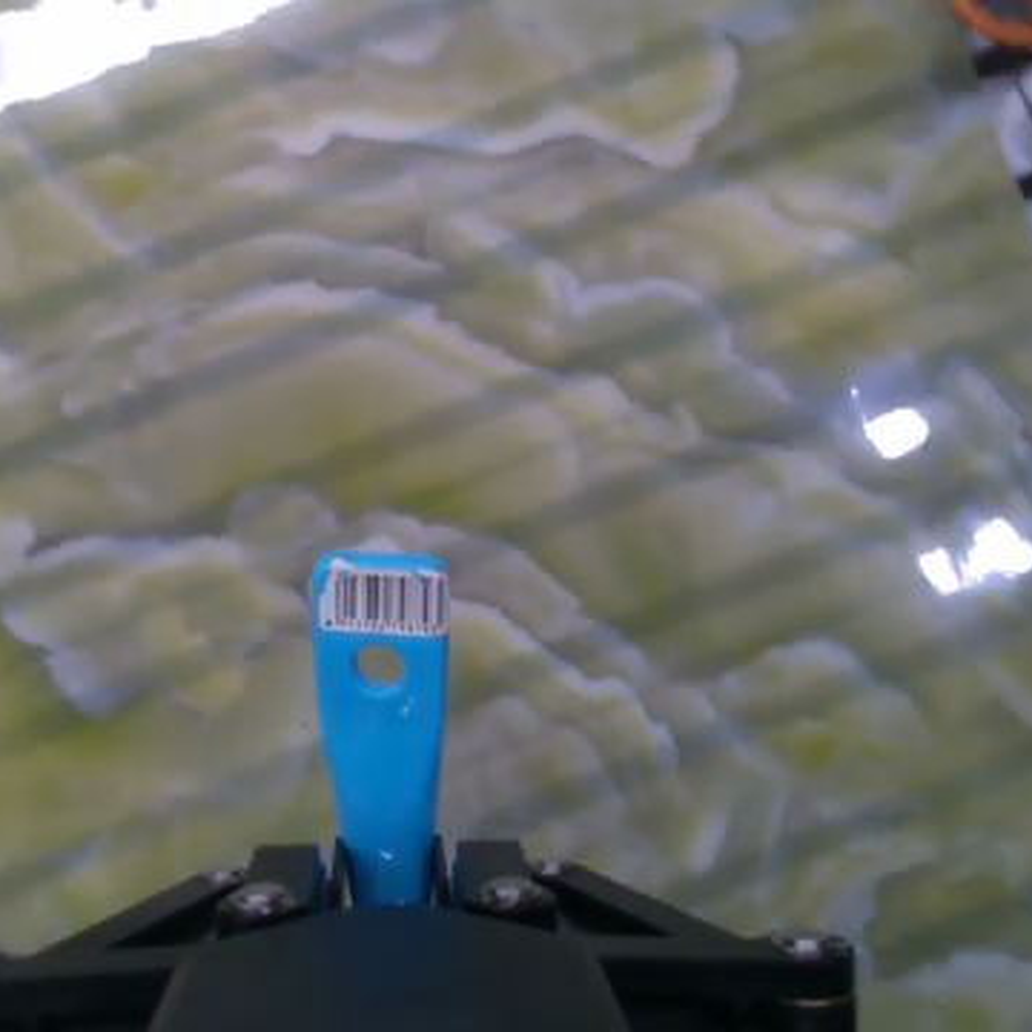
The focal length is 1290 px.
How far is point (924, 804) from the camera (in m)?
0.39
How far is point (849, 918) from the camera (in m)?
0.39
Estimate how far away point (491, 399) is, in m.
0.40
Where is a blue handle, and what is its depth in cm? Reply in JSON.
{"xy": [376, 589], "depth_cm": 15.6}
